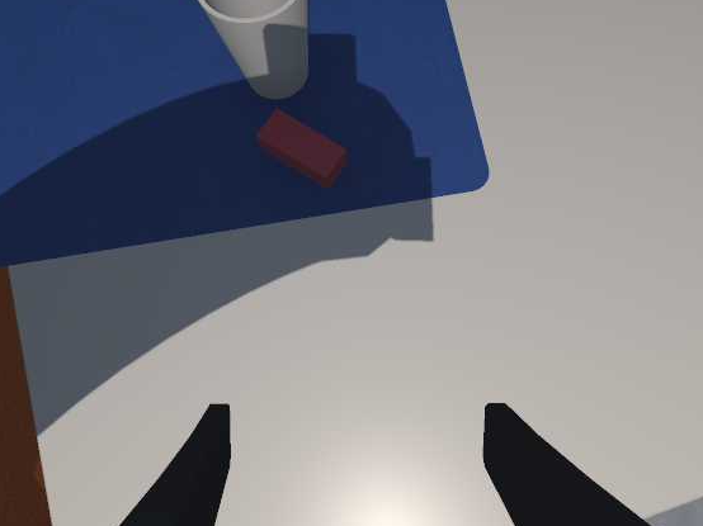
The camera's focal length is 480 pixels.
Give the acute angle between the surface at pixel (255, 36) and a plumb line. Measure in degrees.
6
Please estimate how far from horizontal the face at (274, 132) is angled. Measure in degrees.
0
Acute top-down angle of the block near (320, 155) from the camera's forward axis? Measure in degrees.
52
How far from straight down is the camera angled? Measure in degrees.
11
